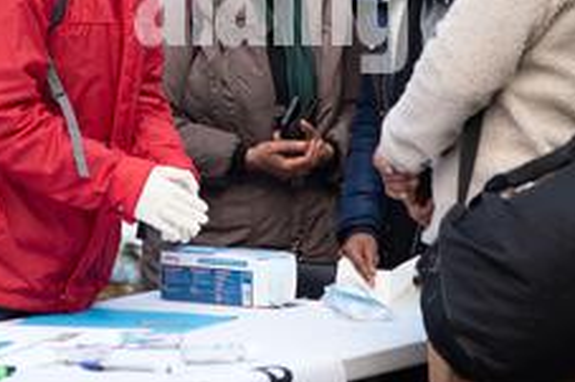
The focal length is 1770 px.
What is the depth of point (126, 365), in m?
3.439
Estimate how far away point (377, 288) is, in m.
4.182
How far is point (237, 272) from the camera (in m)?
4.199
